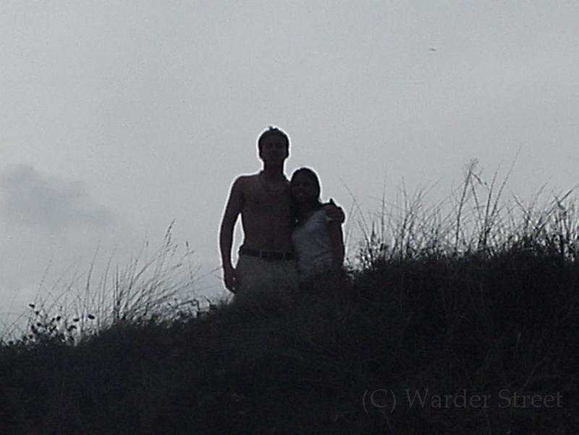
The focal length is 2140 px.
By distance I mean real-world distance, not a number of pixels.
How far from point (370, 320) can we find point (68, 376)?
224cm

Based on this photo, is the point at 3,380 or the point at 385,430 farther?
the point at 3,380

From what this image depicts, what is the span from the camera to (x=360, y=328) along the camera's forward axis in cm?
1414

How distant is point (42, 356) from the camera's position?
15695 mm

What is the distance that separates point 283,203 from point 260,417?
5.10 meters

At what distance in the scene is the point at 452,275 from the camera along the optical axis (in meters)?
14.8

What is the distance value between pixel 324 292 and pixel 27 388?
2361 millimetres

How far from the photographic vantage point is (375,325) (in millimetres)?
14211

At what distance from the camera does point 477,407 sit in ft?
41.5

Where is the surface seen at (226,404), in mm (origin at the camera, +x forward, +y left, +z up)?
(13508, 396, -1179)

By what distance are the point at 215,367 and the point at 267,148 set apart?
4117mm

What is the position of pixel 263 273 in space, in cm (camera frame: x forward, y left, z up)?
(1767, 22, -46)

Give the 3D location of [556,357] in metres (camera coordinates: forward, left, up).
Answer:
(13.37, -1.67, -0.88)

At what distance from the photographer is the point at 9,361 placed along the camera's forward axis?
1566 cm

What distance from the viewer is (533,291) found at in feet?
47.7

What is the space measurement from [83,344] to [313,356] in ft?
9.19

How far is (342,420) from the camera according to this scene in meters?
12.8

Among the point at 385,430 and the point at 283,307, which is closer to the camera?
the point at 385,430

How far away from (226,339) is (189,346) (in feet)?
0.90

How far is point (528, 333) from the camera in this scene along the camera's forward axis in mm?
13766
